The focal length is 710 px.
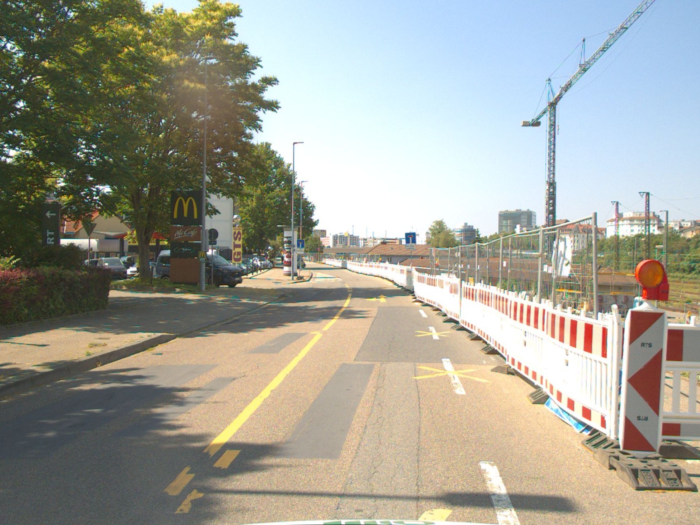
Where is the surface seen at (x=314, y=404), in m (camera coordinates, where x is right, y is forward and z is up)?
(-0.38, 7.55, -1.44)

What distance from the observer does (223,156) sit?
3515 centimetres

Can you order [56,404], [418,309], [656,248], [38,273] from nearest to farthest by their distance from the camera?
[56,404]
[38,273]
[418,309]
[656,248]

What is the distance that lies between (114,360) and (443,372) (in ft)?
17.6

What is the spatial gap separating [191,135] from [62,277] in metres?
17.6

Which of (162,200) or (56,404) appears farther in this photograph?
(162,200)

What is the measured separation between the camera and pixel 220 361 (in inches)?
435

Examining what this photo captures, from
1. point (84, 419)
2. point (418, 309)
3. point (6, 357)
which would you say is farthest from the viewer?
point (418, 309)

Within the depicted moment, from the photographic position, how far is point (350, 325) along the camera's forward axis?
56.3 ft

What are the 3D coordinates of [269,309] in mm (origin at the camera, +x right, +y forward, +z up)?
(-2746, 24110, -1544)

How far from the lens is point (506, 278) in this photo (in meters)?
13.6

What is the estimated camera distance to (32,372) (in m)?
9.22

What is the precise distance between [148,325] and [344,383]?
29.7 ft

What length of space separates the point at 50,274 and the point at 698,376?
13.6m

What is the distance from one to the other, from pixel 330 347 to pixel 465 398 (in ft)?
16.0

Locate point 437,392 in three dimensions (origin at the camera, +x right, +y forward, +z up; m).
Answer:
(1.03, 8.29, -1.45)

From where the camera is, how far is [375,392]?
8400mm

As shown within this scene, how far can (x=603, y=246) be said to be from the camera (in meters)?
6.95

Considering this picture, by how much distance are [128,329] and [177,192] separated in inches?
684

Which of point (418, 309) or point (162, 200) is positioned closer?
point (418, 309)

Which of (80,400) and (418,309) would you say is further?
(418,309)

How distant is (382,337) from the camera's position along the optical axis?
14.2 metres

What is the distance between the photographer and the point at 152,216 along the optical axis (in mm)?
34767
